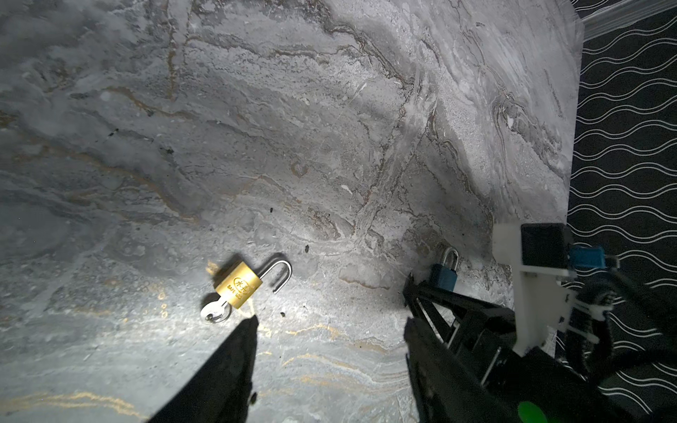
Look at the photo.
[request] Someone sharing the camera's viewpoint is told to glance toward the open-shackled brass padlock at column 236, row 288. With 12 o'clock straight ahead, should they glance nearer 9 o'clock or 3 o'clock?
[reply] 9 o'clock
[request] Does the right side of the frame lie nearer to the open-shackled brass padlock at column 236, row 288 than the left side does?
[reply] No
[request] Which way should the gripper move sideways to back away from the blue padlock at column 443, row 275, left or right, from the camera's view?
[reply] Left
